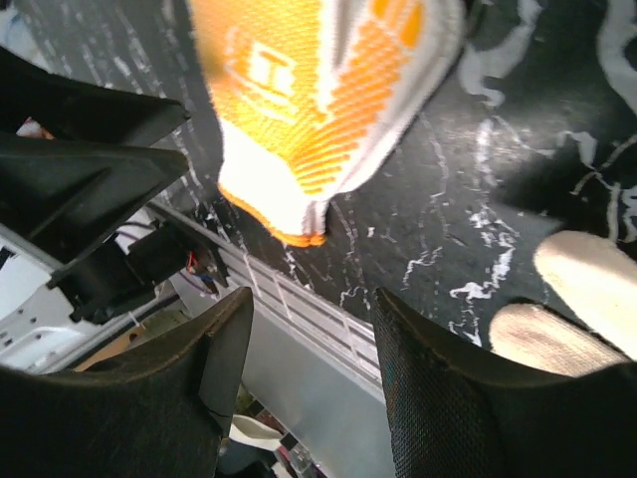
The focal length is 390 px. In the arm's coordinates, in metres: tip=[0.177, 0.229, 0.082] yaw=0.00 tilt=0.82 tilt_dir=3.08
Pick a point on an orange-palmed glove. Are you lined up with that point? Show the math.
Orange-palmed glove: pixel (319, 84)
Going straight down, the gripper lands at: (421, 212)
Error right in the picture: about -0.050 m
Error up in the picture: about 0.050 m
Picture right, in the arm's axes = (cos(yaw), sin(yaw)) = (cos(0.00), sin(0.00)) = (1.000, 0.000)
Picture up, in the arm's axes = (-sin(yaw), cos(yaw)) = (0.000, 1.000)
Move = error right * picture right + error up * picture up = -0.050 * (1.000, 0.000) + 0.050 * (0.000, 1.000) = (-0.050, 0.050) m
Target = tip + move = (0.177, 0.229) + (-0.050, 0.050) = (0.127, 0.279) m
Distance to move = sqrt((-0.050)^2 + 0.050^2) = 0.071 m
Lined up (within 0.02 m)? 0.071 >= 0.02, so no
